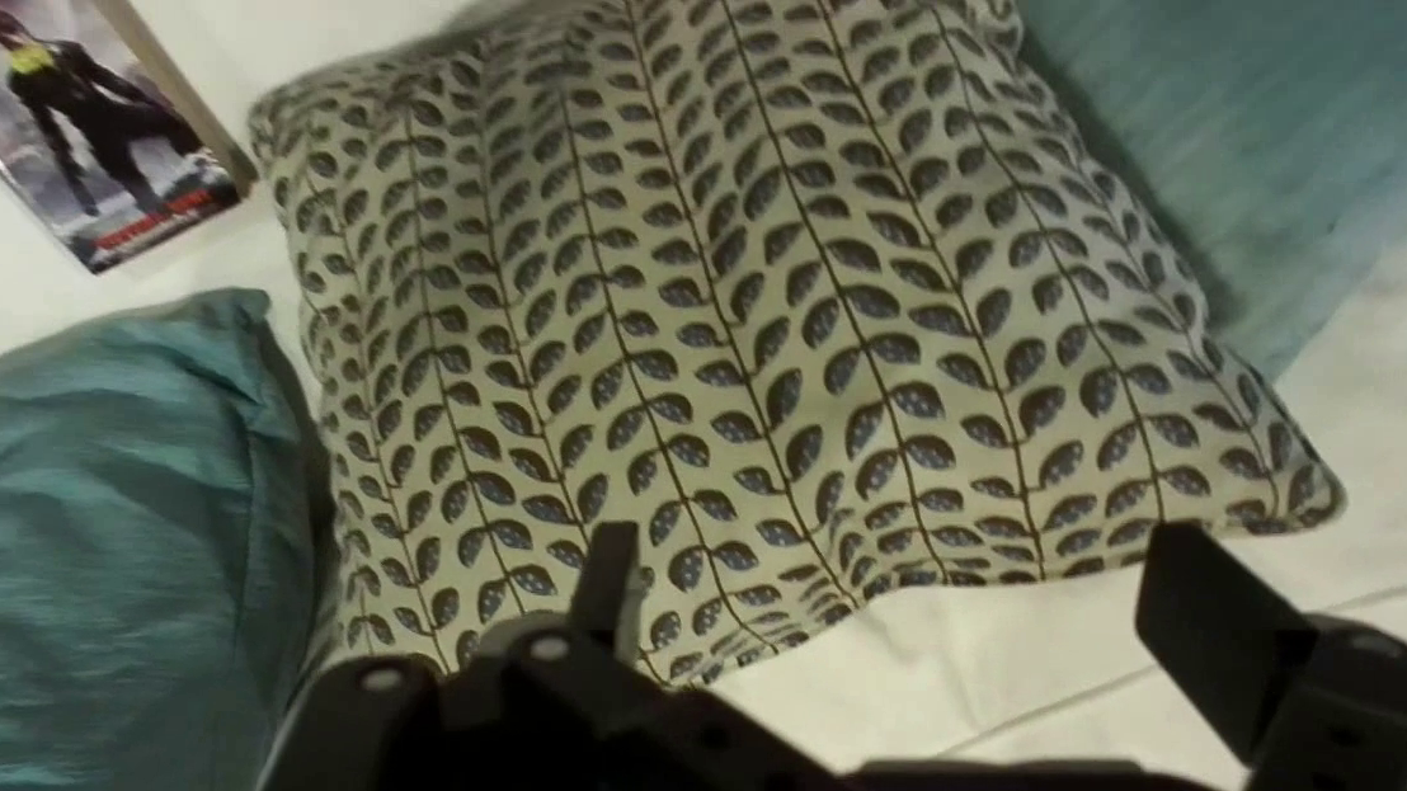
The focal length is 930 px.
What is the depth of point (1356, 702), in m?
0.098
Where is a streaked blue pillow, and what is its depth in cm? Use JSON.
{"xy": [1293, 116], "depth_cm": 45.1}
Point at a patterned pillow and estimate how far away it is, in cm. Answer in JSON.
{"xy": [751, 296], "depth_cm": 36.1}
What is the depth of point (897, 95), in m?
0.378
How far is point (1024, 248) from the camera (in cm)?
35.2
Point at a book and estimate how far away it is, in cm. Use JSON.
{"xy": [46, 74], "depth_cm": 49.6}
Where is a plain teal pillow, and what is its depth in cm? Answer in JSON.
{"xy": [102, 544], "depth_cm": 51.4}
